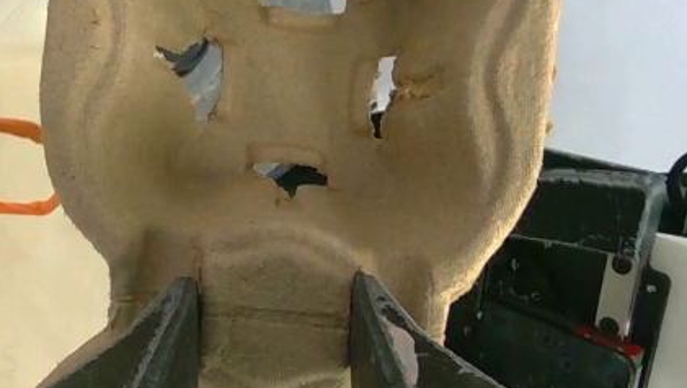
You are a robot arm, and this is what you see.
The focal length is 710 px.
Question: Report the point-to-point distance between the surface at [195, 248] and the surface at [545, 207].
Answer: 119 mm.

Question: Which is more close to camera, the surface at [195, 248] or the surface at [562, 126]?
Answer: The surface at [195, 248].

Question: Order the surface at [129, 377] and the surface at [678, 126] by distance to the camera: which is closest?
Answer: The surface at [129, 377].

